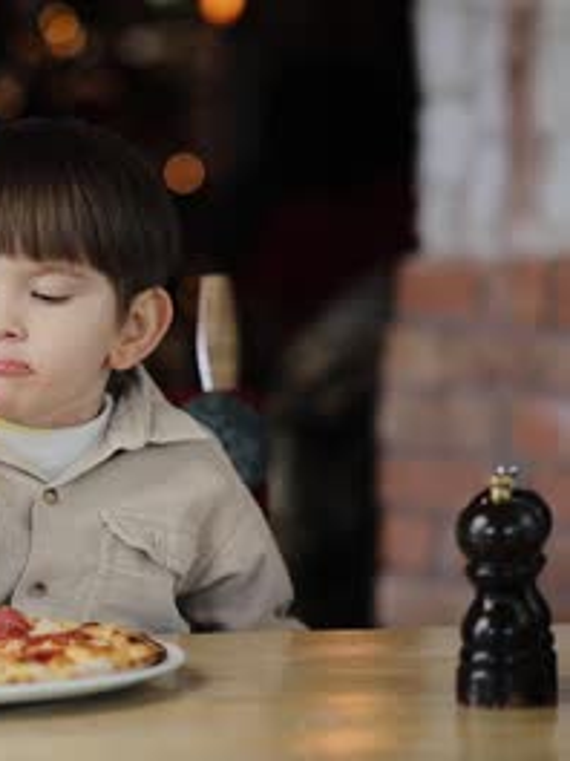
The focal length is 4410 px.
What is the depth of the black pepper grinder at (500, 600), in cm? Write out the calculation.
Endpoints: (507, 466), (507, 707)
Actual size ~ 12.9 cm
Apparent size = 707 - 466 = 241 px
Depth = focal length * actual size / apparent size = 4410 * 12.9 / 241 = 236.1 cm
